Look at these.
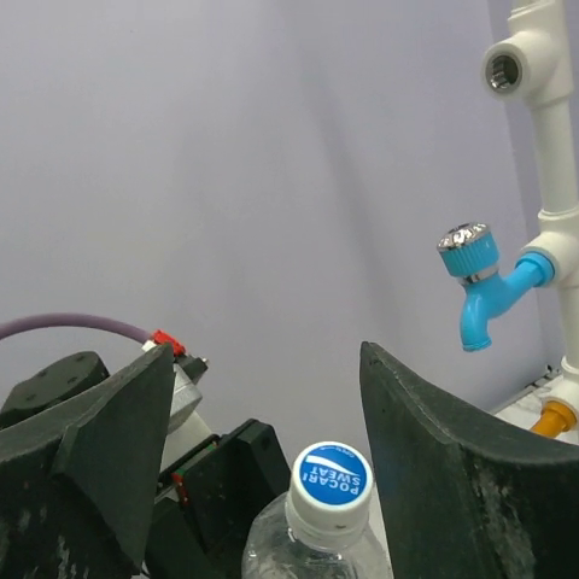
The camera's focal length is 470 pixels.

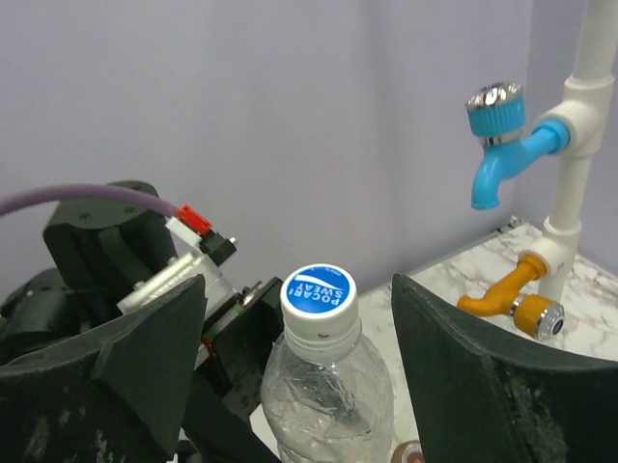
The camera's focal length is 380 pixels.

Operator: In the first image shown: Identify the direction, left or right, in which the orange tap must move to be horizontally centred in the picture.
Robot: left
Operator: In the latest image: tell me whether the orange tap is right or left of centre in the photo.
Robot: right
